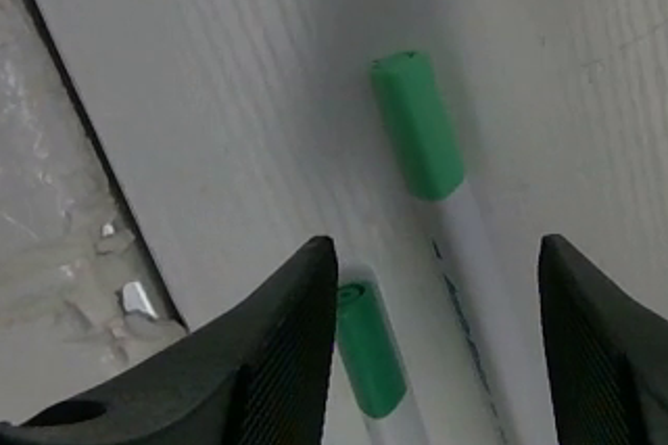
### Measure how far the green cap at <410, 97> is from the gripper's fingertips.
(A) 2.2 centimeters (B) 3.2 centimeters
B

